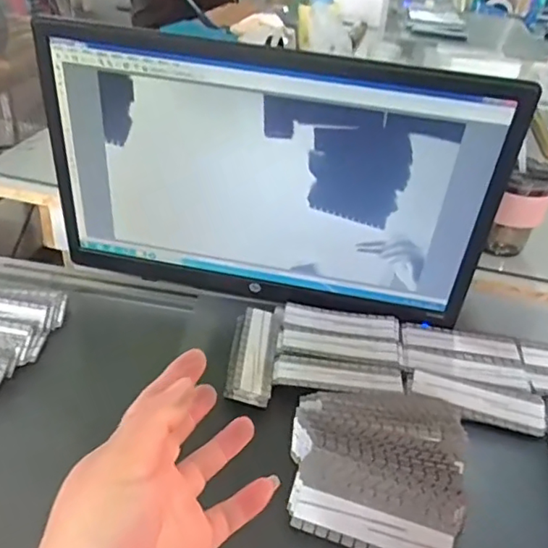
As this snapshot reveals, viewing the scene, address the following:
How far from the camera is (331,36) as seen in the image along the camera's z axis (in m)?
1.54

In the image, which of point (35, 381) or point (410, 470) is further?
point (35, 381)

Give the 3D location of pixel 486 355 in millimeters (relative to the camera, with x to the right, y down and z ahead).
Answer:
(239, 92, 653)

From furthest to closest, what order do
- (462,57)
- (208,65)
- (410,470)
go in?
1. (462,57)
2. (208,65)
3. (410,470)

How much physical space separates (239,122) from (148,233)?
19.0 cm

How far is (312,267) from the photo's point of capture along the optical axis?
0.67 meters

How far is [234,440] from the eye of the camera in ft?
1.02

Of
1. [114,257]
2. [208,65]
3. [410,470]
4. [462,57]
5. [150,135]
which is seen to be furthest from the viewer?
[462,57]

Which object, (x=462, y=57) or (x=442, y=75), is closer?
(x=442, y=75)

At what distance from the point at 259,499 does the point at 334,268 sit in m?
0.41

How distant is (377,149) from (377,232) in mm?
98

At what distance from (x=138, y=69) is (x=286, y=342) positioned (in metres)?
0.32

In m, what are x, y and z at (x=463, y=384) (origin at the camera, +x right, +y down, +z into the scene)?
(0.198, 0.115, 0.602)

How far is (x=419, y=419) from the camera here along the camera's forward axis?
1.748 ft

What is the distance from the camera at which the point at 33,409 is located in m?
0.60

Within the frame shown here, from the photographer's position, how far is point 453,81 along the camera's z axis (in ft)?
1.74

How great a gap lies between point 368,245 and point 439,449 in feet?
0.77

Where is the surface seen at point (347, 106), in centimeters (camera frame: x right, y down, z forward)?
(7.0, -15.9, 54.9)

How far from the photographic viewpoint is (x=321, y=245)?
0.65 metres

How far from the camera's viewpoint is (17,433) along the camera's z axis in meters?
0.56

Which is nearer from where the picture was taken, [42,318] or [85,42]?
[85,42]

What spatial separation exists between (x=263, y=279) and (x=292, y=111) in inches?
8.37

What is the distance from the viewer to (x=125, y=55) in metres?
0.56
